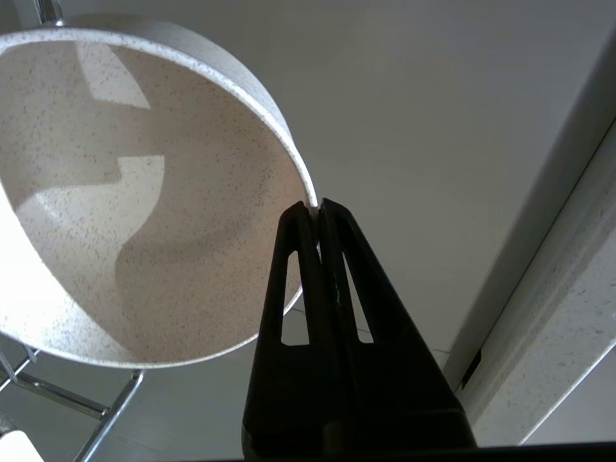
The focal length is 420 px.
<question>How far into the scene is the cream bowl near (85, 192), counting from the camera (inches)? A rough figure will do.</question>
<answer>6 in.</answer>
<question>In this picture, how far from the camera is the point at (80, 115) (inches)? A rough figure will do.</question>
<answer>5 in.</answer>
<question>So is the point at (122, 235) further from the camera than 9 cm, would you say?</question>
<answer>Yes.</answer>
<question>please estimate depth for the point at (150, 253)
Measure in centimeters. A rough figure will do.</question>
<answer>17 cm.</answer>
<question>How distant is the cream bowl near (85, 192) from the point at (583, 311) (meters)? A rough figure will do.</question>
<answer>0.27 m.</answer>
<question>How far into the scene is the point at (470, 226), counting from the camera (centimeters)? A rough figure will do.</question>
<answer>25 cm.</answer>
